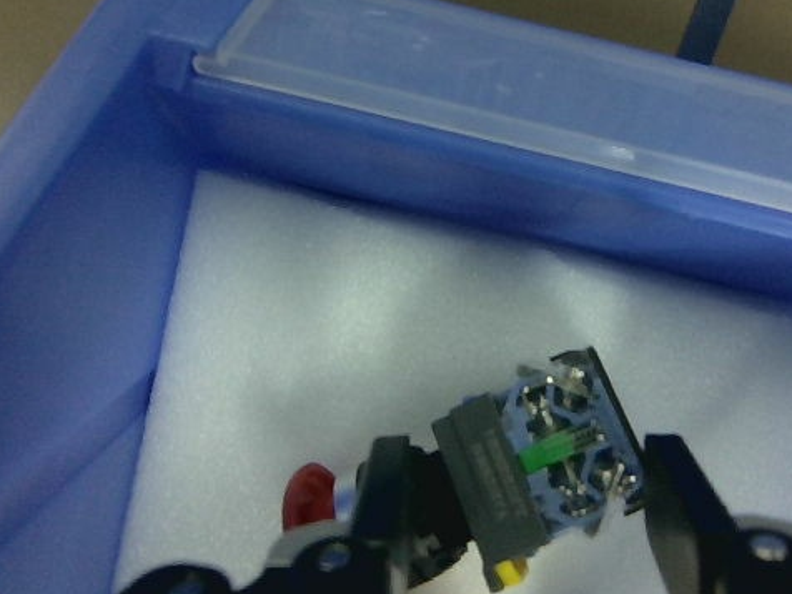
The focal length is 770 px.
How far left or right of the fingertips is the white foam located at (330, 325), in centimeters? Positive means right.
-4.6
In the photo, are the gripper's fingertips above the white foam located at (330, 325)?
no
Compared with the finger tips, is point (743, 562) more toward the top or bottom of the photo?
bottom
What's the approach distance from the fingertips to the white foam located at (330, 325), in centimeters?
3.4
